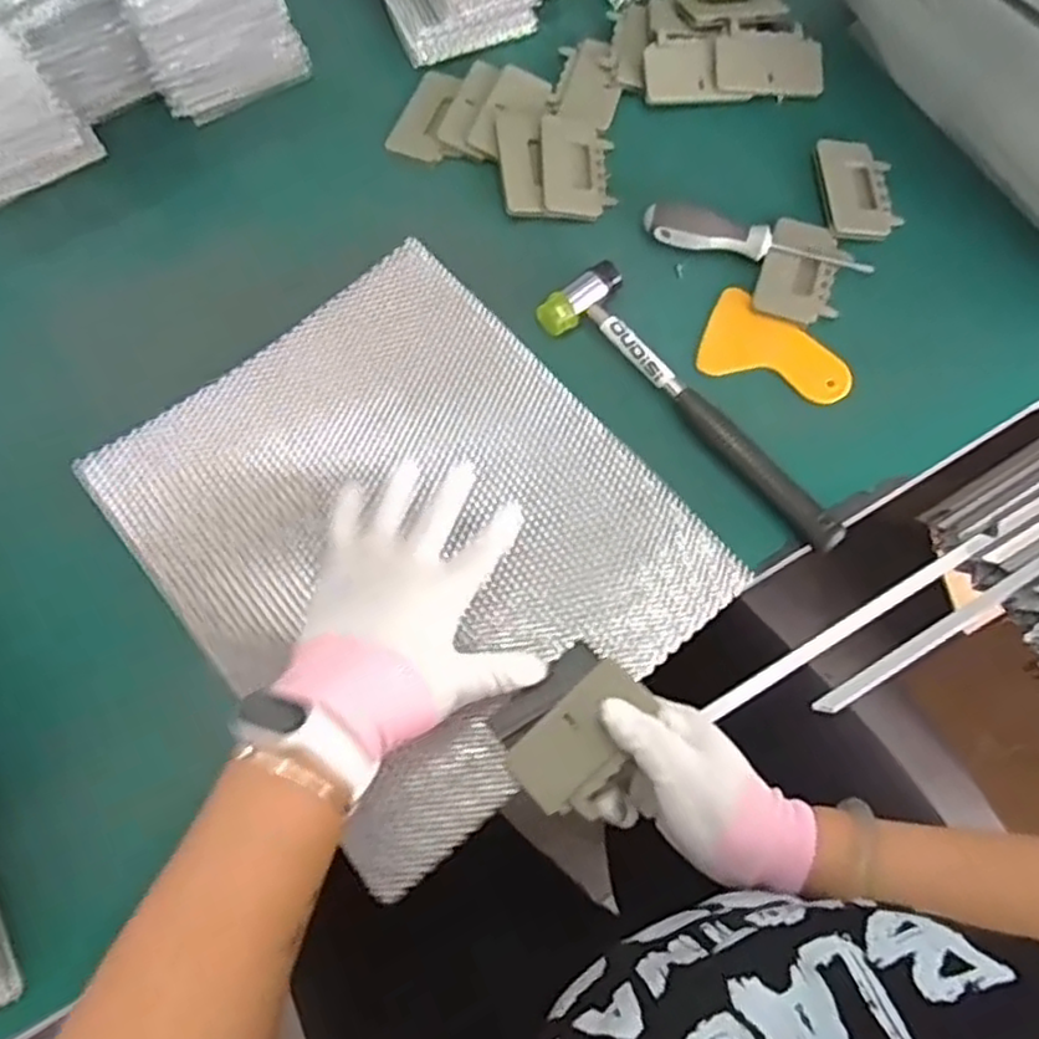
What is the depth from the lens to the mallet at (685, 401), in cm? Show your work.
Opposite edges: (578, 276), (819, 551)
Real span across the view ≈ 23.5 cm
Span in the image = √((819 - 578)² + (551 - 276)²) = 366 px
Focal length ≈ 810 px
Depth = focal length · real span / span in the image = 810 · 23.5 / 366 = 52.0 cm
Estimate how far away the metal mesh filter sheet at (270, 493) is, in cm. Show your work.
Opposite edges: (205, 384), (501, 805)
Real span across the view ≈ 31.5 cm
Span in the image = √((501 - 205)² + (805 - 384)²) = 515 px
Depth = focal length · real span / span in the image = 810 · 31.5 / 515 = 49.5 cm
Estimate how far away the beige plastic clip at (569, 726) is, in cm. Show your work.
Opposite edges: (584, 644), (585, 818)
Real span across the view ≈ 9.8 cm
Span in the image = √((585 - 584)² + (818 - 644)²) = 174 px
Depth = focal length · real span / span in the image = 810 · 9.8 / 174 = 45.6 cm
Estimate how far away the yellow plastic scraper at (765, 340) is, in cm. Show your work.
Opposite edges: (700, 338), (854, 379)
Real span across the view ≈ 10.9 cm
Span in the image = √((854 - 700)² + (379 - 338)²) = 159 px
Depth = focal length · real span / span in the image = 810 · 10.9 / 159 = 55.5 cm
